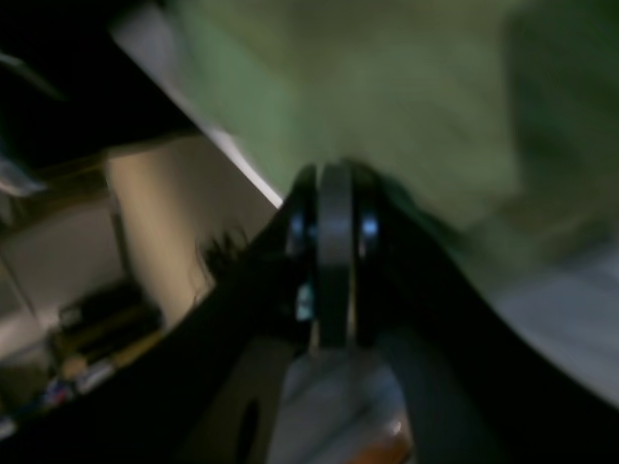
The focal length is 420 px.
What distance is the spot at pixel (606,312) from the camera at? 4.4 inches.
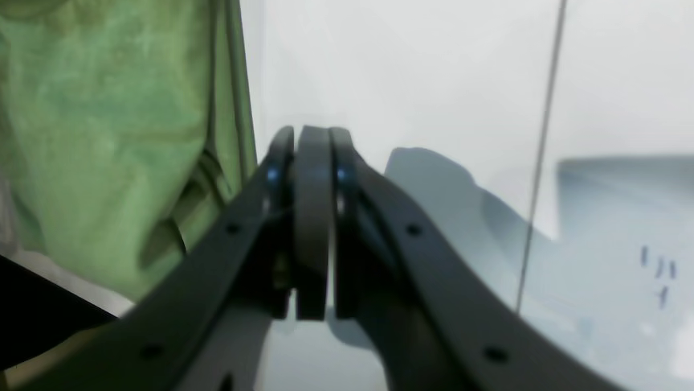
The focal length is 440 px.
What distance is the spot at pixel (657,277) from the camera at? 5.5 inches.
